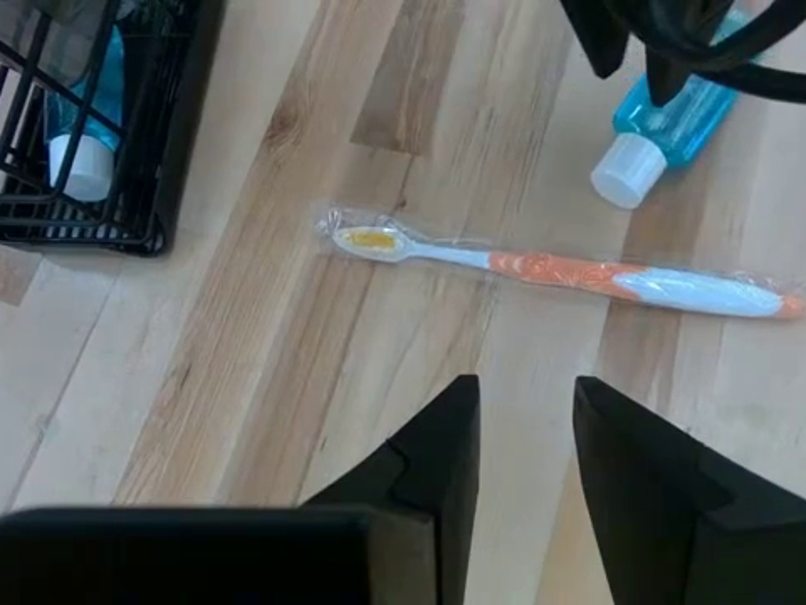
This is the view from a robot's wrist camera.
camera-to-orange-and-white toothbrush distance	0.202 meters.
the white cap seen at x=630, y=168 width (real)	0.021 meters.
camera range to the white cap seen at x=630, y=168	0.209 meters.
Distance (the white cap seen at x=630, y=168, the orange-and-white toothbrush seen at x=685, y=291)	0.052 meters.
